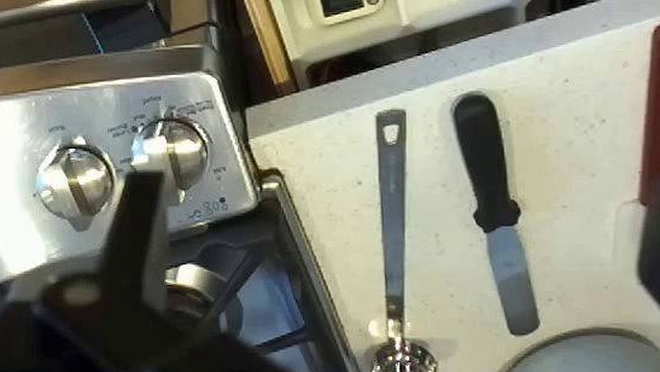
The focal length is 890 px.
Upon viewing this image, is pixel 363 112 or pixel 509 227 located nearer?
pixel 363 112

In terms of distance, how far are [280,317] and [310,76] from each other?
0.197m

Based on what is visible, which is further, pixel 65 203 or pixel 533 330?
pixel 533 330

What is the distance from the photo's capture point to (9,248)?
0.615 m

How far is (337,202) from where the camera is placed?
675 mm

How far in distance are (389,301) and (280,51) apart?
23.2 cm

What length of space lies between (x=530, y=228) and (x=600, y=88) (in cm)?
13.7

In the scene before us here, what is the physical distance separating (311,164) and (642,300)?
346mm

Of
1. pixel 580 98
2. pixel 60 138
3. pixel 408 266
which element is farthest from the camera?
pixel 408 266

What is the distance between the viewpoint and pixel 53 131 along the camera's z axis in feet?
1.850

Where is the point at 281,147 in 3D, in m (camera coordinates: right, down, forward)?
(-0.035, -0.027, 0.630)

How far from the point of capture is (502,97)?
633 millimetres

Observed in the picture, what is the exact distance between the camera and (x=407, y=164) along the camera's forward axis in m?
0.661

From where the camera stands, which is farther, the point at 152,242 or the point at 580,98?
the point at 580,98

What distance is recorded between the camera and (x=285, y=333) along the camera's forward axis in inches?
29.37

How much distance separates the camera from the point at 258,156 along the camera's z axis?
0.631m

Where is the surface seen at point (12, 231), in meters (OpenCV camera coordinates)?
(-0.223, 0.032, 0.607)

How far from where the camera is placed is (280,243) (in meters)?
0.669

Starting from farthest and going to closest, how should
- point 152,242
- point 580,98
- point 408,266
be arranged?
point 408,266, point 580,98, point 152,242

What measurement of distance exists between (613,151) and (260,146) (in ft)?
0.874

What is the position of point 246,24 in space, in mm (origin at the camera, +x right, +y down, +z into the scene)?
(-67, -129, 697)

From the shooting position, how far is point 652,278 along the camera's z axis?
16.7 cm

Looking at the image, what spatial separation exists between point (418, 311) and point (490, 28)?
246mm
